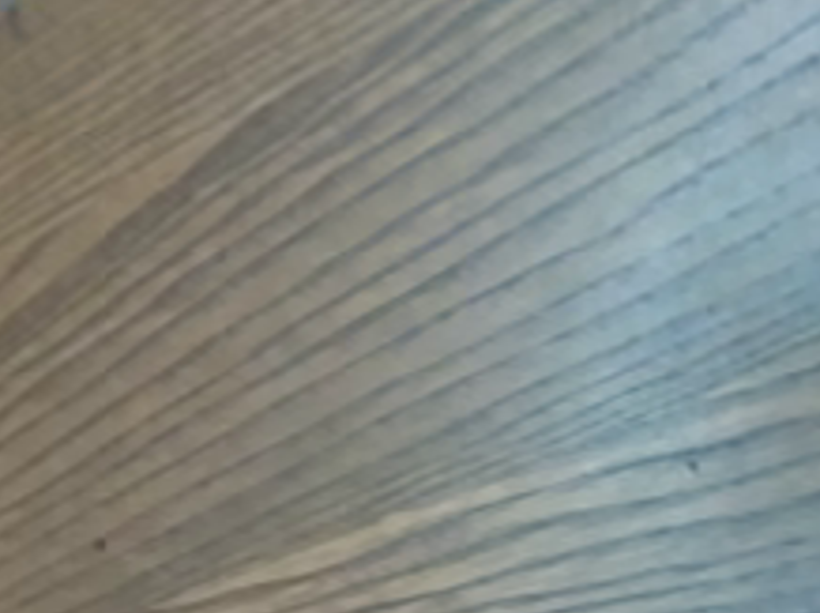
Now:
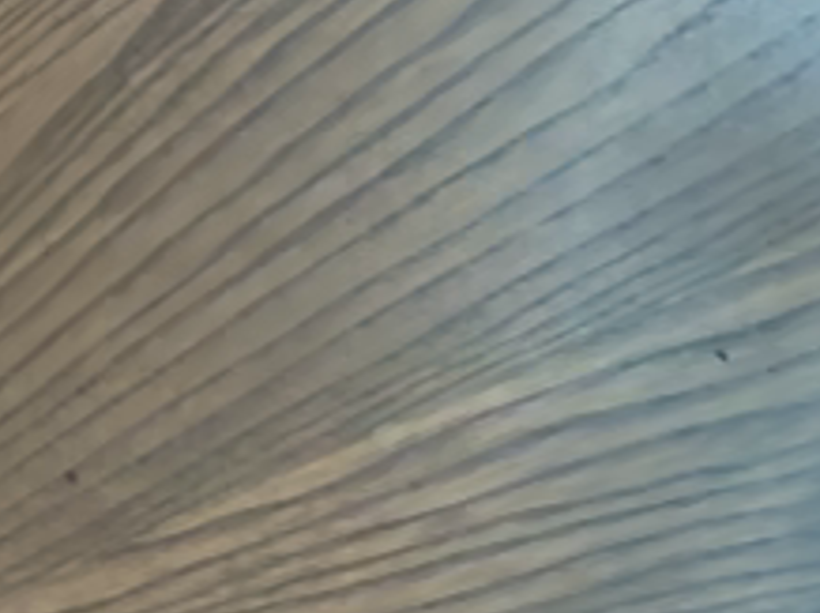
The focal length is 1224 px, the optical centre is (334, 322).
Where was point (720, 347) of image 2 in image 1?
[692, 460]
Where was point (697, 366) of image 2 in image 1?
[671, 475]
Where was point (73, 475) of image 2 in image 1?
[100, 544]
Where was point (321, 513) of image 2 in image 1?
[328, 590]
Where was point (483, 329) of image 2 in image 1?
[488, 431]
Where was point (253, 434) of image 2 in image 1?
[273, 514]
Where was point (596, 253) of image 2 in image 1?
[590, 371]
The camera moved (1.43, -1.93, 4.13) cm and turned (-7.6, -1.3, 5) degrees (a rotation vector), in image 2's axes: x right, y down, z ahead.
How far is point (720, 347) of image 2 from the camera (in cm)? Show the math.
Match in image 1: (692, 460)
Lens distortion: small
With the camera's turn undone = (692, 460) rotated by (7.6, 1.3, -5) degrees = (724, 265)
Parallax in y = 265 - 347 = -82 px
Pixels from centre = 265 - 322 = -57 px
Depth = (focal length * move down - pixels from centre * move ahead) / parallax = (1224 * (-1.93) - (-57) * 4.13) / (-82) = (-2362.32 - (-235.41)) / (-82) = -2126.91 / (-82) = 25.9 cm
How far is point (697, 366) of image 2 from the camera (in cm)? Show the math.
Match in image 1: (671, 475)
Lens distortion: small
With the camera's turn undone = (671, 475) rotated by (7.6, 1.3, -5) degrees = (704, 281)
Parallax in y = 281 - 366 = -85 px
Pixels from centre = 281 - 322 = -41 px
Depth = (focal length * move down - pixels from centre * move ahead) / parallax = (1224 * (-1.93) - (-41) * 4.13) / (-85) = (-2362.32 - (-169.33)) / (-85) = -2192.99 / (-85) = 25.8 cm
